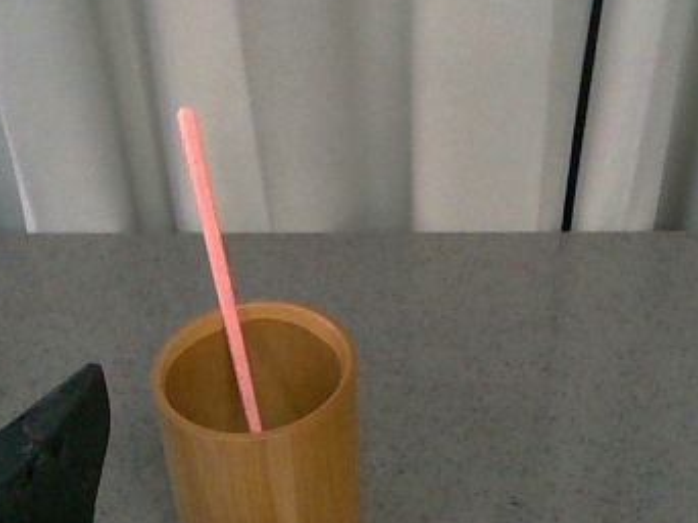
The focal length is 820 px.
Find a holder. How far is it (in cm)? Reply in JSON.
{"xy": [264, 493], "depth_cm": 30.0}
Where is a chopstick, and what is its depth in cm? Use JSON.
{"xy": [217, 270], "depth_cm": 34.1}
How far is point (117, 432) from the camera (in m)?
0.460
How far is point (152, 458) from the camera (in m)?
0.442
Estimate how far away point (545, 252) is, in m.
0.612
